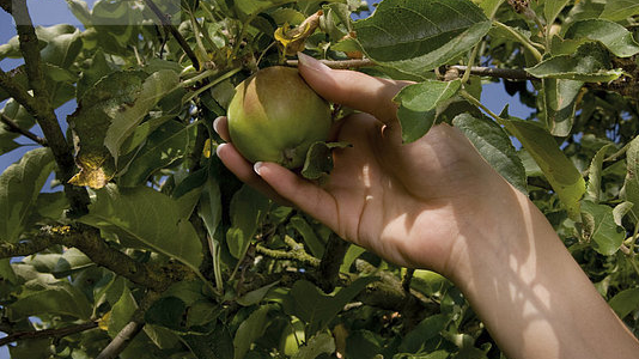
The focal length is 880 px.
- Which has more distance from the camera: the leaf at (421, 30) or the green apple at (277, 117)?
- The green apple, it's more distant.
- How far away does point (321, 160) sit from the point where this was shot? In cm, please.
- It's about 57.4 centimetres away.
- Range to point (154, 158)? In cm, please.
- Point (154, 158) sits about 62.4 centimetres away.
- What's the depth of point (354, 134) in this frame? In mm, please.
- About 642 millimetres.
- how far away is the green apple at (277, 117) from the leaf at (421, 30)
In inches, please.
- About 4.8 inches.
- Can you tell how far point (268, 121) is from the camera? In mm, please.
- I'd say 562 millimetres.
